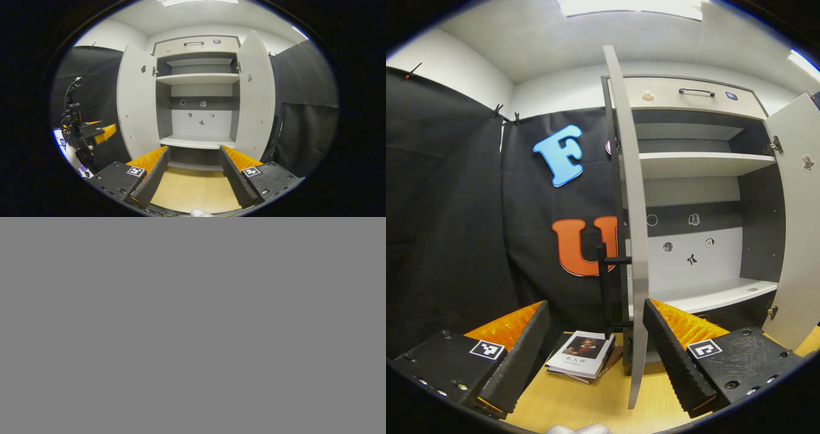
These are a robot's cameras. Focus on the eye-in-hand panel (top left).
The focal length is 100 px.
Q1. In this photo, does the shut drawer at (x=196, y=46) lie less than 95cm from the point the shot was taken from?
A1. Yes

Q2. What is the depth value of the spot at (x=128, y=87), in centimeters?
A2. 30.6cm

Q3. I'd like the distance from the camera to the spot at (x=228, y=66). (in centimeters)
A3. 63.0cm

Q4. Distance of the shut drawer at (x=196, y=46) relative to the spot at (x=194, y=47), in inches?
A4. 0.5in

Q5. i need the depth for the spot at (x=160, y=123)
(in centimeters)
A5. 59.4cm

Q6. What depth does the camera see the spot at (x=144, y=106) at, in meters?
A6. 0.417m

